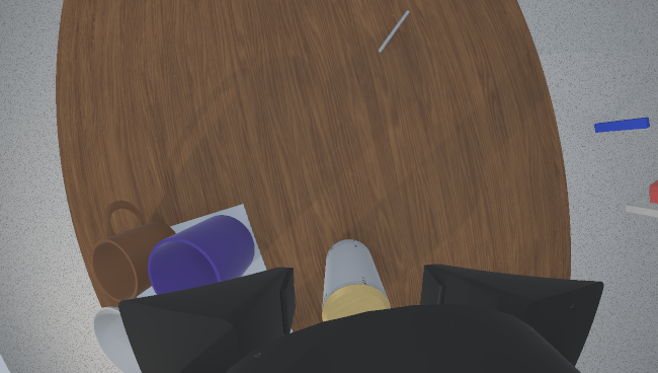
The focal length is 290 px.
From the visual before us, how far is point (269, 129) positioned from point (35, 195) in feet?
6.86

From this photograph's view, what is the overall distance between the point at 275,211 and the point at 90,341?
210.8 centimetres

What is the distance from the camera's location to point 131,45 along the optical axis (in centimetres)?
31.6

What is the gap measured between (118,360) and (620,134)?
2354 millimetres

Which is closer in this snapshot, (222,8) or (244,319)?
(244,319)

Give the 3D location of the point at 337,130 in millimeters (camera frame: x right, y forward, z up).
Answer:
(10, 323, 63)

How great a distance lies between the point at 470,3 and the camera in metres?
0.30

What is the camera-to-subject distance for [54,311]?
4.248 feet

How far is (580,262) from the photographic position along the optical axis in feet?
3.89

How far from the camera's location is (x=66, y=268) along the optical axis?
1.25 metres

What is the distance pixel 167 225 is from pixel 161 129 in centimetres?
12.4

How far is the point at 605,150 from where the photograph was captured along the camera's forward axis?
112.6 centimetres

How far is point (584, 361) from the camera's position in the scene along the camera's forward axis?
1255 millimetres

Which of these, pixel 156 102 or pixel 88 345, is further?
pixel 88 345

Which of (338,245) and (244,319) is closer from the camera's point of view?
(244,319)

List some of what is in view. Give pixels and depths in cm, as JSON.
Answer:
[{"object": "bowl", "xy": [115, 342], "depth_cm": 34.1}, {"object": "can", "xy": [351, 282], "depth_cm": 20.8}, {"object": "mug", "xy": [191, 266], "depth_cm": 30.4}]

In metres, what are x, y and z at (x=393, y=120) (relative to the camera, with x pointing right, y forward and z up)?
(0.074, 0.320, 0.076)

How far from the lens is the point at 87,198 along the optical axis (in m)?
0.34
